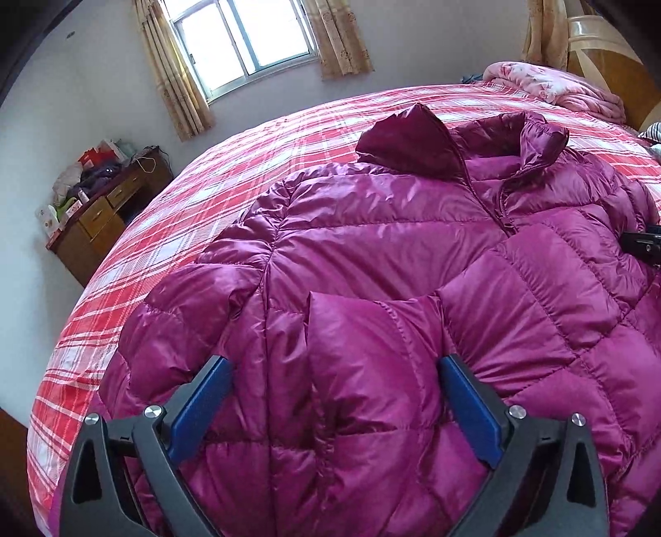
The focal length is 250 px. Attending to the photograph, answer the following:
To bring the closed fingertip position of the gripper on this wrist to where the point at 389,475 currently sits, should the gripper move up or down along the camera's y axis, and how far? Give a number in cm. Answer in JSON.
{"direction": "down", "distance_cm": 2.6}

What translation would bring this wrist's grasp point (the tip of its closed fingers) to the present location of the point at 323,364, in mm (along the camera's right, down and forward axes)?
(-3, -5, -40)

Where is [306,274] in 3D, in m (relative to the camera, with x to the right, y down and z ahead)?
(-0.014, -0.005, 0.134)

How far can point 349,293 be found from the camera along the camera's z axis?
0.418ft

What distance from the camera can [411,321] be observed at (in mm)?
103

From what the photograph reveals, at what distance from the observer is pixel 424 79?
54.46 inches

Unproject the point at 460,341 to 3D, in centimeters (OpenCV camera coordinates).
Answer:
(5.5, 2.4, 9.8)

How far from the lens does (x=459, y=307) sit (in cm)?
10.3

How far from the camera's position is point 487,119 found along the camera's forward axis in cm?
21.0

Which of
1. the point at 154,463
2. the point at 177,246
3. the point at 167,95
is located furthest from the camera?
the point at 167,95

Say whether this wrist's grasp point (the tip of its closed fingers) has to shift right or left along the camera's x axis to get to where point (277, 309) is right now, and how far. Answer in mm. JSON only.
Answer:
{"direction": "left", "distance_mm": 27}

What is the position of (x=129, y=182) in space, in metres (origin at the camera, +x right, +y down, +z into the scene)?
(-1.543, -0.773, 1.353)

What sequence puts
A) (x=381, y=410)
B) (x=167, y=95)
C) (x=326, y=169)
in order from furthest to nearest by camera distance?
(x=167, y=95), (x=326, y=169), (x=381, y=410)

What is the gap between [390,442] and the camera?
70 millimetres

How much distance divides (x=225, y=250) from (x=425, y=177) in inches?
6.65

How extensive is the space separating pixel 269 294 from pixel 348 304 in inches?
1.76

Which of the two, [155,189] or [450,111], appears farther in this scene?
[155,189]

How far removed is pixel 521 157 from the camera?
16.3cm

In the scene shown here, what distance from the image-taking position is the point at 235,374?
104 millimetres

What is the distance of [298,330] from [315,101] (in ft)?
6.69

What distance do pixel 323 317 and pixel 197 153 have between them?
2.34m

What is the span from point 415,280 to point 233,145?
0.92 metres

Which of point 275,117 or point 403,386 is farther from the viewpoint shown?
point 275,117

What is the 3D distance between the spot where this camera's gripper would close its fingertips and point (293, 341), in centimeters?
3.2

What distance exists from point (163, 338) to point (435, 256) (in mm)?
154

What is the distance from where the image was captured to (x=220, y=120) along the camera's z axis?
160.9 centimetres

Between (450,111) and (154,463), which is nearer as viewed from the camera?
(154,463)
